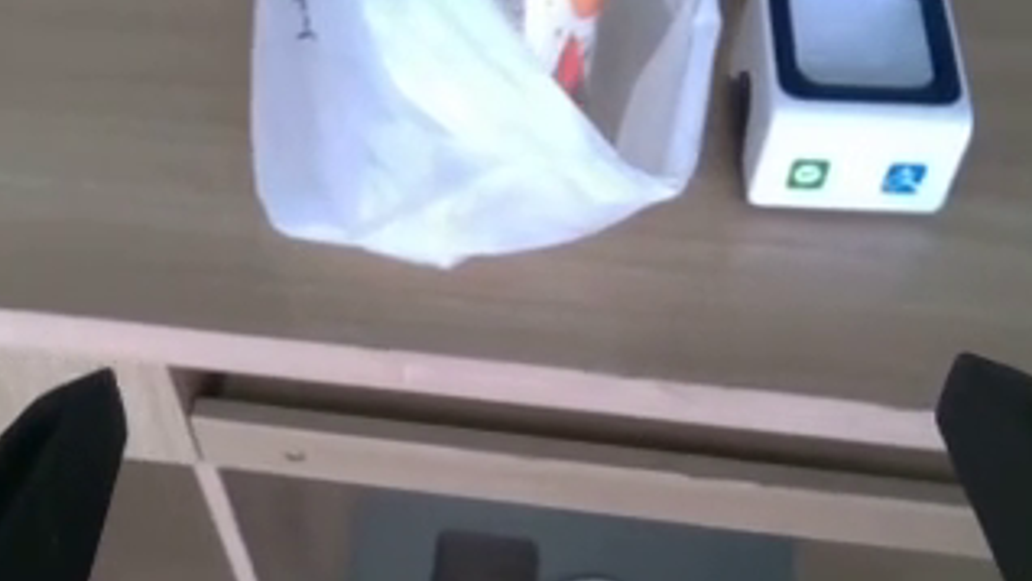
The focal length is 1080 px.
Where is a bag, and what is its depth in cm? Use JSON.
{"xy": [439, 163], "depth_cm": 43.4}
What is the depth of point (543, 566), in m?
1.209
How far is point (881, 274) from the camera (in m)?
0.507
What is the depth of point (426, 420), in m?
0.589
